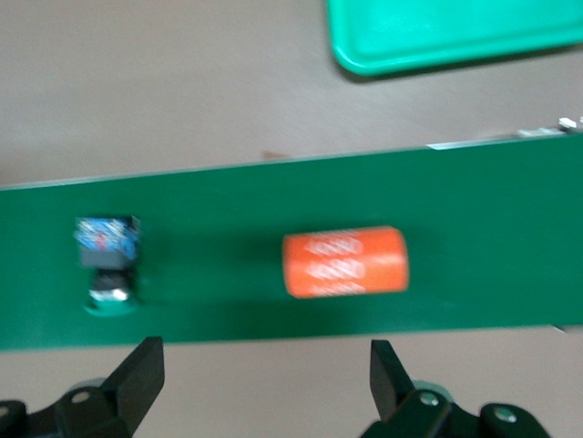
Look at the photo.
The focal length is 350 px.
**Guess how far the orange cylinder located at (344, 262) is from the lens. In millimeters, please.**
228 millimeters

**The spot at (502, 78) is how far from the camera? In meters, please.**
0.318 meters

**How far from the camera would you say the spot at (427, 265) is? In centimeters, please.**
27.8 centimeters

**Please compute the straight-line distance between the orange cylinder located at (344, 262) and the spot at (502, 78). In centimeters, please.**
24.0 centimeters

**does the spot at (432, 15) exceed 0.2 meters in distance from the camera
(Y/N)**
Y

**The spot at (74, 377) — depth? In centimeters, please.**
40.5 centimeters

